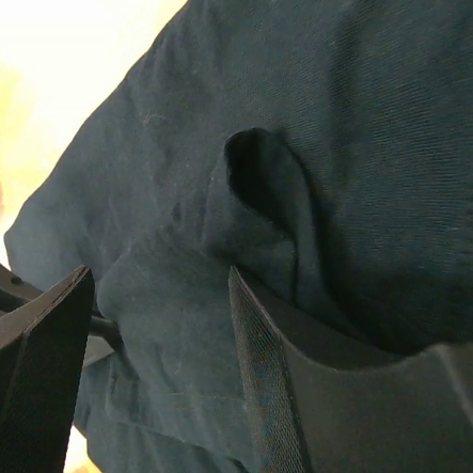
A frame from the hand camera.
> left or right of the gripper, the black cloth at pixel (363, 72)?
Right.
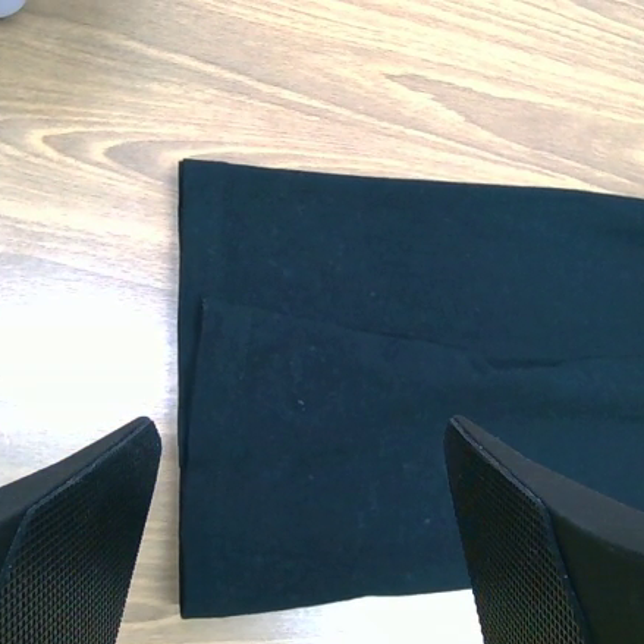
> left or right of the gripper, the dark cloth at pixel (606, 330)?
Right.
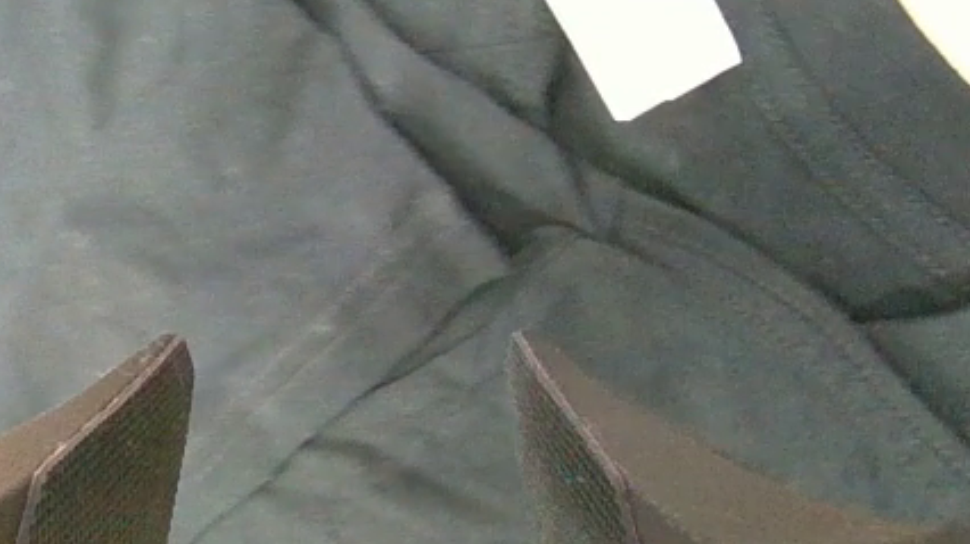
> left or right of the gripper, the white neck label?
Right.
